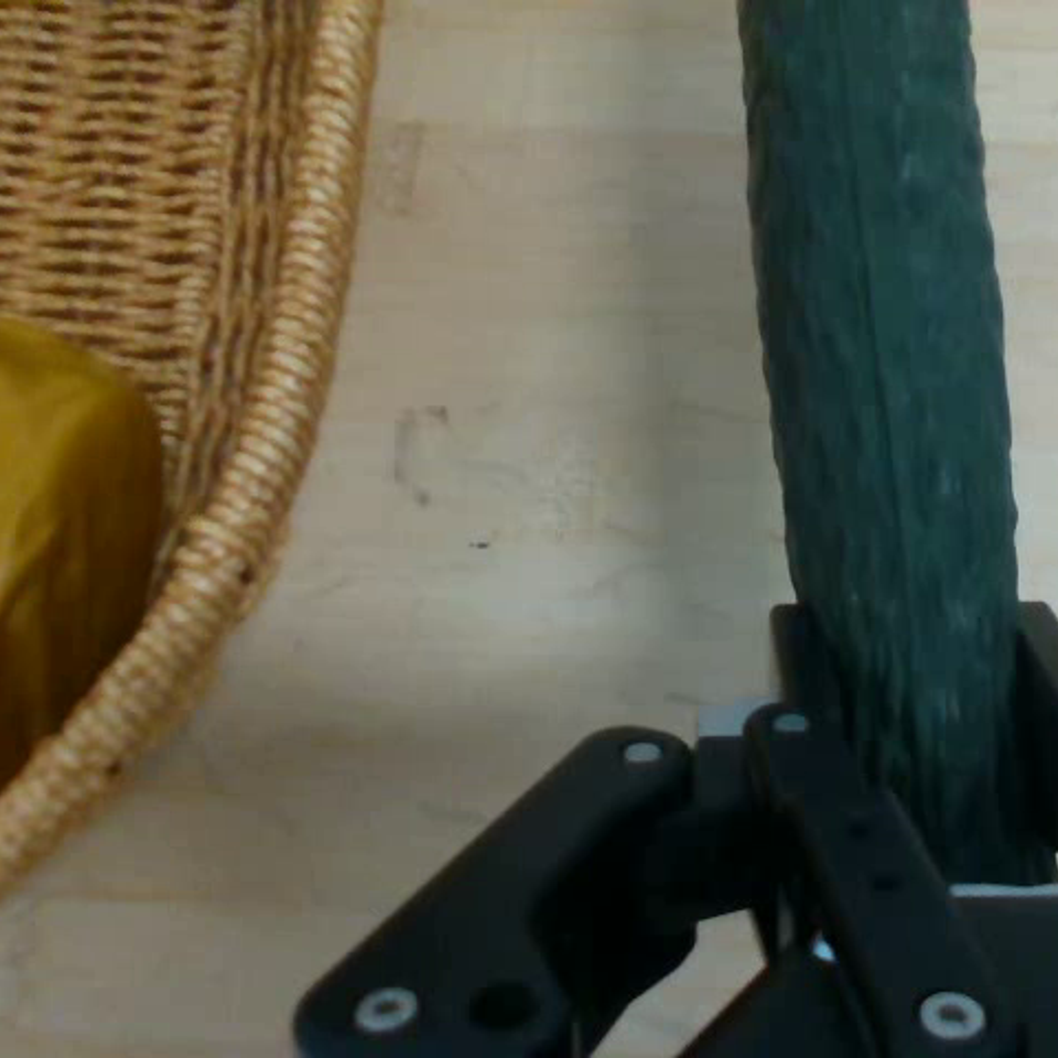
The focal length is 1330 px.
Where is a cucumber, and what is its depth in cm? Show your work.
Location: (889, 419)
Edges: (775, 453), (1010, 430)
Apparent span = sqrt((1010 - 775)^2 + (453 - 430)^2) = 236 px
True span: about 3.2 cm
Distance = focal length * true span / apparent span = 1330 * 3.2 / 236 = 18.0 cm
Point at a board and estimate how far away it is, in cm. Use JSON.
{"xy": [545, 441], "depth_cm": 27.6}
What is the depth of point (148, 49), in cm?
29.4
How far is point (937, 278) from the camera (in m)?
0.18
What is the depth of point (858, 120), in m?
0.18
